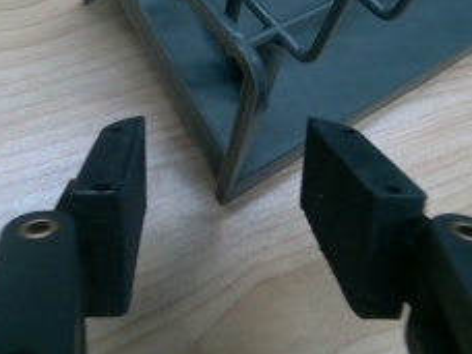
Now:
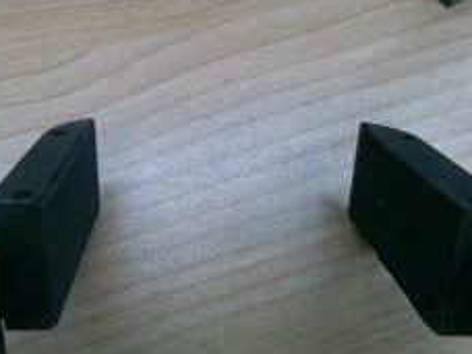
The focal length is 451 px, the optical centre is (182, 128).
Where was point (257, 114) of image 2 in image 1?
hidden
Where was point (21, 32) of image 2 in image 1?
out of view
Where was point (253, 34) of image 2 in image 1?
out of view
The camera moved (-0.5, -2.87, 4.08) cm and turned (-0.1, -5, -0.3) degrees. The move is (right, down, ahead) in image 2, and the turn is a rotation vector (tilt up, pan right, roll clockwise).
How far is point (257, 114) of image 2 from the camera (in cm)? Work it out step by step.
Same point in image 1: hidden, so can't triangulate
Depth ≈ 12.1 cm
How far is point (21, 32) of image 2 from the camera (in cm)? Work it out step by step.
Same point in image 1: out of view, so can't triangulate
Depth ≈ 13.5 cm
